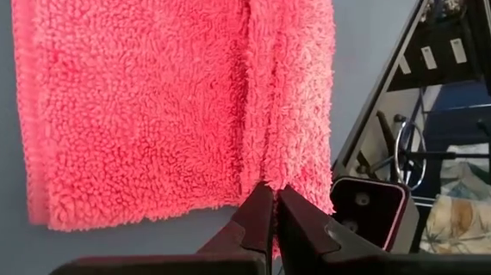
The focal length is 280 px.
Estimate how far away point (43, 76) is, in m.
0.088
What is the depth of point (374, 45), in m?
0.219
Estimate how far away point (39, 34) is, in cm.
8.6
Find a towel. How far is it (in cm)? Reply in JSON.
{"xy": [173, 82], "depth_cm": 11.7}
